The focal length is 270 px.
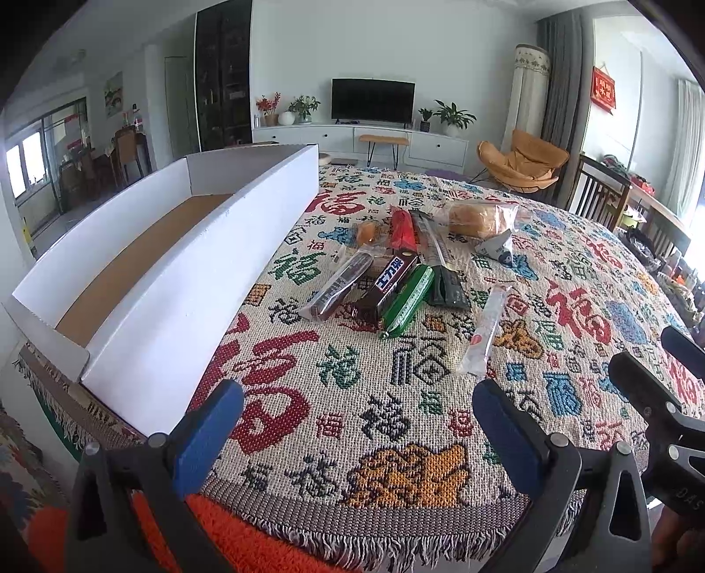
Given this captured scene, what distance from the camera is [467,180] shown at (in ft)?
7.416

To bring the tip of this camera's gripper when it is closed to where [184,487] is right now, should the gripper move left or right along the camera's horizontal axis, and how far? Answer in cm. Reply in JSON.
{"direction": "left", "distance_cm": 4.8}

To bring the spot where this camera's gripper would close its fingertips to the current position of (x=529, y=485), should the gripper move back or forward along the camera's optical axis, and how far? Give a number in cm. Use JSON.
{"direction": "back", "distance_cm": 7.6}

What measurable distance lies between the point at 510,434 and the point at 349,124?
3128 millimetres

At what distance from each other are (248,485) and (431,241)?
33.0 cm

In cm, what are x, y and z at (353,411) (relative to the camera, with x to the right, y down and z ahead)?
(-0.3, 8.0, 19.2)

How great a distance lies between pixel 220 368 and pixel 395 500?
17.3 centimetres

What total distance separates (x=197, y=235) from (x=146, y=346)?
0.089 meters

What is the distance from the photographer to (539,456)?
0.056 metres

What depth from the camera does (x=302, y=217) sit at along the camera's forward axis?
421 mm

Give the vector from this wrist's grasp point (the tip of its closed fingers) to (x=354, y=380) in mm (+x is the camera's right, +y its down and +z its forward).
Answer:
(-1, 26, 82)

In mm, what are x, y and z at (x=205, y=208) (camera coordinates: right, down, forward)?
(-292, -185, 446)

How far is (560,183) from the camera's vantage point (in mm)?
1862

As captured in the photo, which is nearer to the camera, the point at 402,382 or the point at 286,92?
the point at 402,382

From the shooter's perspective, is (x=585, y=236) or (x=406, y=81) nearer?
(x=585, y=236)

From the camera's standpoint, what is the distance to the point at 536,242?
418mm

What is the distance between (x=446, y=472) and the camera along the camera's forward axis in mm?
154

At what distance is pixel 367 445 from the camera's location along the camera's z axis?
0.563ft

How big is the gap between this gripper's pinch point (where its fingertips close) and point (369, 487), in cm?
8.7

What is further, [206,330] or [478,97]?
[478,97]

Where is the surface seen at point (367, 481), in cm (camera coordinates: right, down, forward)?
(0.7, 11.7, 15.2)

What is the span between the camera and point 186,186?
0.473 m

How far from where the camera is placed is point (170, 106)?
2.475m

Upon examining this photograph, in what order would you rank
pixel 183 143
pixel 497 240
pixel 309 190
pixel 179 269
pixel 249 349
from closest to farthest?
pixel 179 269 → pixel 249 349 → pixel 497 240 → pixel 309 190 → pixel 183 143

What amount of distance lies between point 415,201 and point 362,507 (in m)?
0.502

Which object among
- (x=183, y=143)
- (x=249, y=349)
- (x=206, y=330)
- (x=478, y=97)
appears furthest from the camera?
(x=183, y=143)

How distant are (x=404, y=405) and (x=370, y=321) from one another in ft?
0.291
